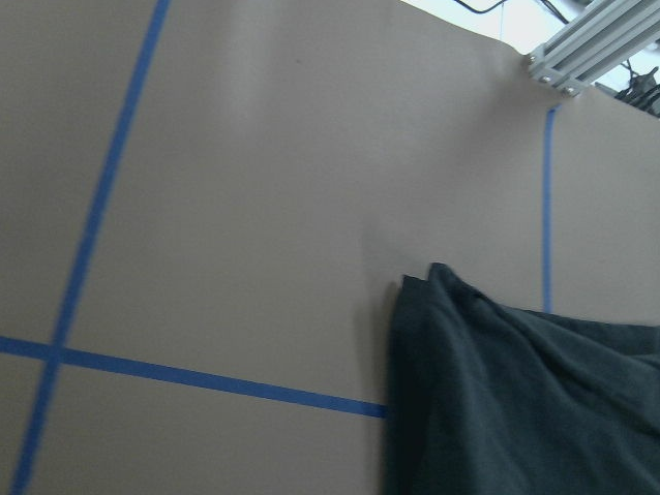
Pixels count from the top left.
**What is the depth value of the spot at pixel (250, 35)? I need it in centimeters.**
42.3 centimeters

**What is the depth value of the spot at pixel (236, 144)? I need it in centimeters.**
39.3 centimeters

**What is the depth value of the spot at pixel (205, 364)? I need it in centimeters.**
34.3 centimeters

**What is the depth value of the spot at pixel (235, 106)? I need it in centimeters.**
40.1 centimeters

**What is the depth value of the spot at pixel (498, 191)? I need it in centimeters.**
47.5 centimeters

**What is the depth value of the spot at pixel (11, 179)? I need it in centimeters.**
33.1 centimeters

